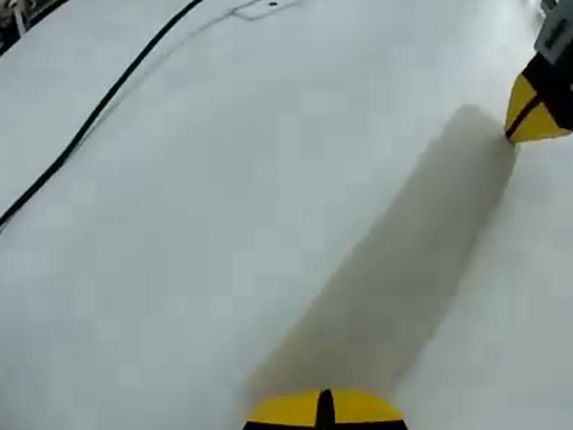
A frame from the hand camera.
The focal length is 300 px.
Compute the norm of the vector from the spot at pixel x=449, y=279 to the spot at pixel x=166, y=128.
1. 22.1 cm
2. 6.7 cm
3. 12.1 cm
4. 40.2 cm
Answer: 1. 22.1 cm
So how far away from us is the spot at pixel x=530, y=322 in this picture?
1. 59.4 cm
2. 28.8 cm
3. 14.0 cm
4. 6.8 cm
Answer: 3. 14.0 cm
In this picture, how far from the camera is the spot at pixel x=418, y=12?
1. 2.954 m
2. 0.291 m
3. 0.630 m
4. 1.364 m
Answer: 2. 0.291 m
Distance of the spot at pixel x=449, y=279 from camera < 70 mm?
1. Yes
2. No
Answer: 2. No
